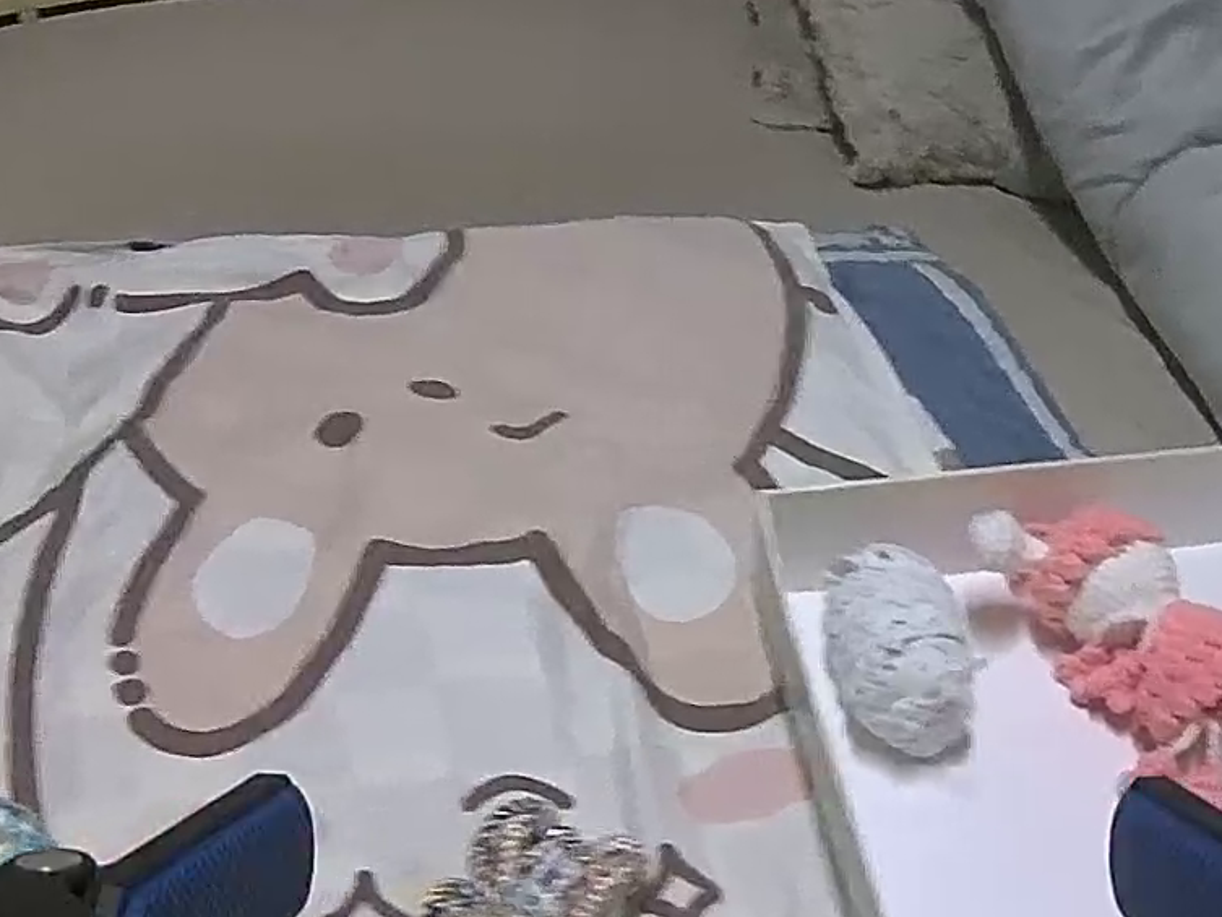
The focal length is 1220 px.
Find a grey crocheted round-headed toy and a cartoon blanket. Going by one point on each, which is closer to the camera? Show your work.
Grey crocheted round-headed toy: pixel (898, 650), depth ≈ 39.4 cm
Cartoon blanket: pixel (393, 525), depth ≈ 47.9 cm
Compare the depths: 39.4 < 47.9
Closer to the camera: grey crocheted round-headed toy
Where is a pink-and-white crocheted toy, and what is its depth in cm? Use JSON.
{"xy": [1151, 656], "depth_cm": 39.6}
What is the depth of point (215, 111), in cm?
80.0
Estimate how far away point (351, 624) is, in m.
0.44
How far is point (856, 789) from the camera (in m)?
0.39
